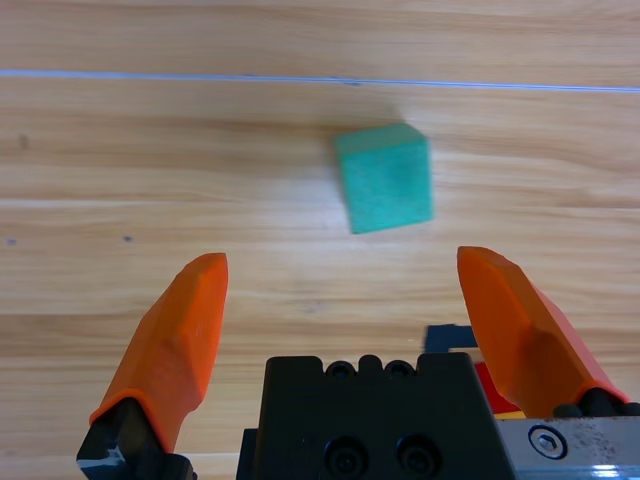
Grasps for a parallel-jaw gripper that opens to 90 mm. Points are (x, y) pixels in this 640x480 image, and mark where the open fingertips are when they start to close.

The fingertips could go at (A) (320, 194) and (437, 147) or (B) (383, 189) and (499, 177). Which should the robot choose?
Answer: A

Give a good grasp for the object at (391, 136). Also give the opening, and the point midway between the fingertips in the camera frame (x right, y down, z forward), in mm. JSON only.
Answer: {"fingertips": [[318, 182], [436, 158]], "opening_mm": 62, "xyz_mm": [30, -38, 206]}

